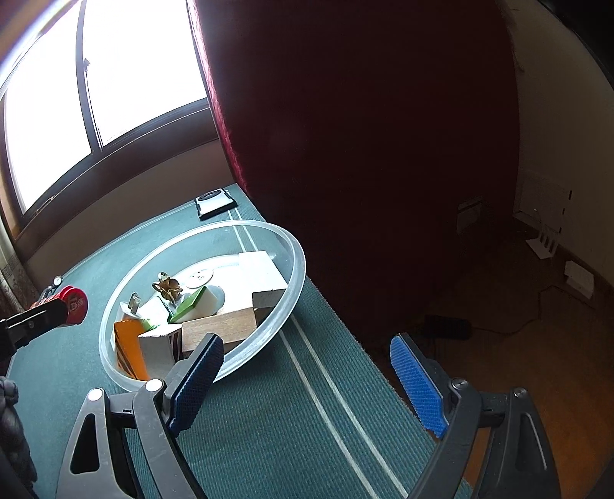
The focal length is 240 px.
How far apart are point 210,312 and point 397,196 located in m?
0.635

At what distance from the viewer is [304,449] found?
0.364ft

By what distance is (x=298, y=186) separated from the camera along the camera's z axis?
518 mm

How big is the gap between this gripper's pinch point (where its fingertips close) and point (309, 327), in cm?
5.6

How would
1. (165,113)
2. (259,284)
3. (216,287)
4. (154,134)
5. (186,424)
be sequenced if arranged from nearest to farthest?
(186,424) → (259,284) → (216,287) → (154,134) → (165,113)

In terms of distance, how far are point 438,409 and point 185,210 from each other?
562 millimetres

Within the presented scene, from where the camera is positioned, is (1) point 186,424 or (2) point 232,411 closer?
(1) point 186,424

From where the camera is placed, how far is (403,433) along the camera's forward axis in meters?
0.107

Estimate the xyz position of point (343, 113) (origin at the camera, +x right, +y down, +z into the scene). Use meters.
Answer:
(0.082, -0.371, 0.467)

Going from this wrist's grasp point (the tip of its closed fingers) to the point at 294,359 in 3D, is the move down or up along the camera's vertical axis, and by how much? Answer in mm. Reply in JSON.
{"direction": "down", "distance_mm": 28}

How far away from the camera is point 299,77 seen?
1.270 ft

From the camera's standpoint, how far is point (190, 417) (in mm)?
69

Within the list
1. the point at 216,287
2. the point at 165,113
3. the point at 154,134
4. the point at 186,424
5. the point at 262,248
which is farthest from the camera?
the point at 165,113

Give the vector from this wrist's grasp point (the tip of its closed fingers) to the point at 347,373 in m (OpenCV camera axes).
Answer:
(0.025, 0.033, 0.019)

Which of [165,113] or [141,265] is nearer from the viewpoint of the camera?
[141,265]

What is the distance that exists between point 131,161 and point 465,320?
53.24 inches

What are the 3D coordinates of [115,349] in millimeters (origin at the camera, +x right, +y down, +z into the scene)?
(-174, 72, 152)

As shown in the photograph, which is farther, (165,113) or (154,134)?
(165,113)

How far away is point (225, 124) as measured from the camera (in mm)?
405

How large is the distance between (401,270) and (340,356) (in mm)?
723

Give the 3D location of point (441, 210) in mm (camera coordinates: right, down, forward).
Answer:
(494, -222, 766)

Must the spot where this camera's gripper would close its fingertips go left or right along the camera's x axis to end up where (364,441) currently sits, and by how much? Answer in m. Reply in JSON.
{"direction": "right", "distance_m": 0.031}

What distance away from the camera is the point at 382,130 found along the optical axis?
525mm

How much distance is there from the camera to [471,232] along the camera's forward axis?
94.8cm

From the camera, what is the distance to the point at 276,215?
529 mm

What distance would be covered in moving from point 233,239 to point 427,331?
2.830 ft

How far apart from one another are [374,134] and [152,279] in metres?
0.582
